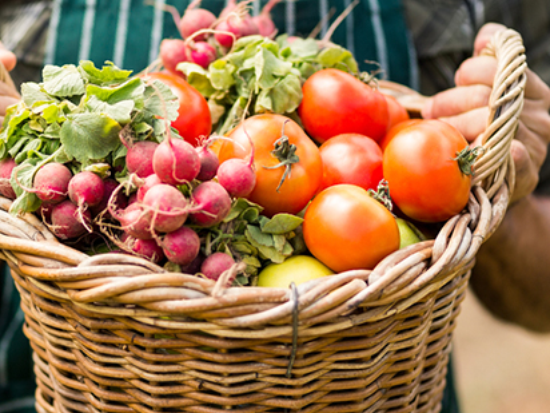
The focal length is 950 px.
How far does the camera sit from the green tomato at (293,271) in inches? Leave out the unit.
28.5
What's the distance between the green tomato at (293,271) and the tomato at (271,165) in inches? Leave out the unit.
3.5
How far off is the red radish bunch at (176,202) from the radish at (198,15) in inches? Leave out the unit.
11.0
